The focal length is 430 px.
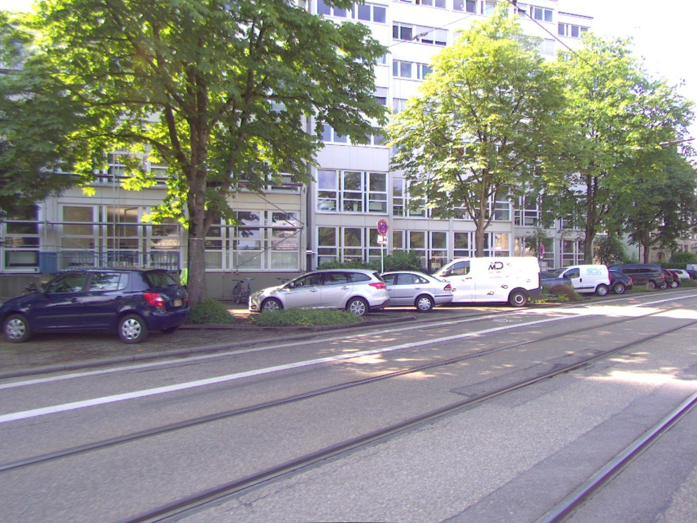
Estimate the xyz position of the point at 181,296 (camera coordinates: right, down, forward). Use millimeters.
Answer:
(-3487, 699, 8975)

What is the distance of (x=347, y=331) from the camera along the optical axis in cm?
975

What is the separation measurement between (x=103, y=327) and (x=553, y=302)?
1603 centimetres

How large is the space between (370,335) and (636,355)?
4806 mm

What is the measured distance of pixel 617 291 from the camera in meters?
23.7

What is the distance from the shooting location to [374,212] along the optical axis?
2992cm

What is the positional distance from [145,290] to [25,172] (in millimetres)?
5883

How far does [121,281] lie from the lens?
906 cm

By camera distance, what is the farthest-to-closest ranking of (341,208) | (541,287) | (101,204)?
(341,208) > (101,204) > (541,287)

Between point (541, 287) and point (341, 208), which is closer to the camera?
point (541, 287)

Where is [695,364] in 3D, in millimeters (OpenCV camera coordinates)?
(5248, 1493, 6437)

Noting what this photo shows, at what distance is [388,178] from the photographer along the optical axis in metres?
31.5

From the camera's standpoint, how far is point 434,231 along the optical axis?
108 feet

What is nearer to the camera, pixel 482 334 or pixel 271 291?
pixel 482 334

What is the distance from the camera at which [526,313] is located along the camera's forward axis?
521 inches

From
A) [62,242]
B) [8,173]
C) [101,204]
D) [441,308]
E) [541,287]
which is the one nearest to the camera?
[8,173]

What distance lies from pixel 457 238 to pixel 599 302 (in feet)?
70.3

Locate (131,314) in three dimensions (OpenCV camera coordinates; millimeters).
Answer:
(-4514, 1052, 8960)

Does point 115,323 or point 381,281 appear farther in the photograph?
point 381,281

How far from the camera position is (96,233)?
2204cm

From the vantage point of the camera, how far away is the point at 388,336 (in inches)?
357

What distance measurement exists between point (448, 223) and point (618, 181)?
1181 centimetres

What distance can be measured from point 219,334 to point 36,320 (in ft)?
13.5
